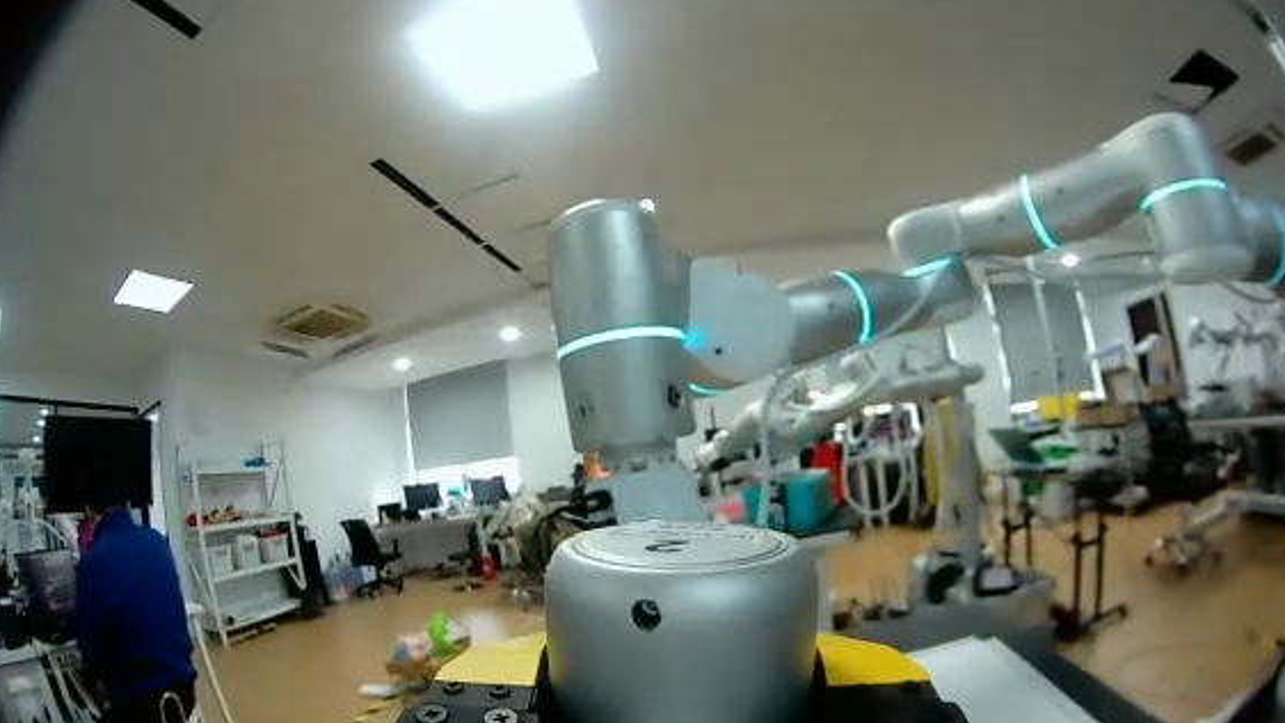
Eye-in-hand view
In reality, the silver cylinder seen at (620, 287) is 3.7 inches wide.
